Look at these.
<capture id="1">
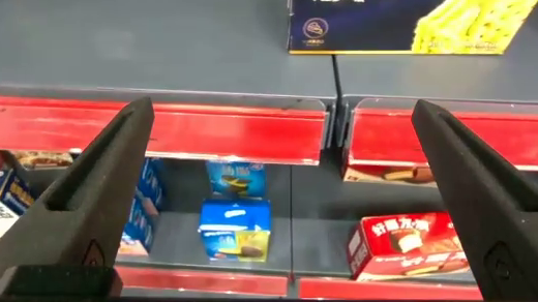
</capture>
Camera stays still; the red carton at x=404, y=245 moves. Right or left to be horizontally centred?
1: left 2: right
1: left
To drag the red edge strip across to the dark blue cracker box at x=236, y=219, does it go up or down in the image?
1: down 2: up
2: up
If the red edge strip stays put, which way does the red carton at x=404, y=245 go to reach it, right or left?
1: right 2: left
2: left
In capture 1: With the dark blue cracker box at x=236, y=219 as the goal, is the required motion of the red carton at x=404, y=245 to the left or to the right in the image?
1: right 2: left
2: left
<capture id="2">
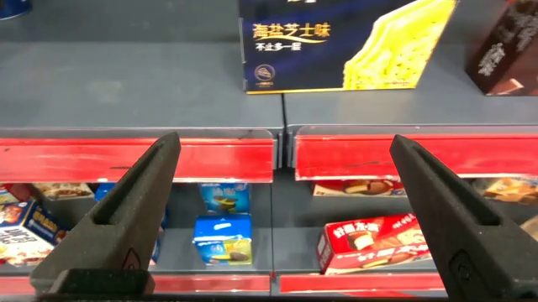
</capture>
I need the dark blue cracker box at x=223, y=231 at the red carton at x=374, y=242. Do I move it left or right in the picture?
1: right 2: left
1: right
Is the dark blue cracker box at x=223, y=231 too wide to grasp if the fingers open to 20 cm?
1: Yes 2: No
2: No
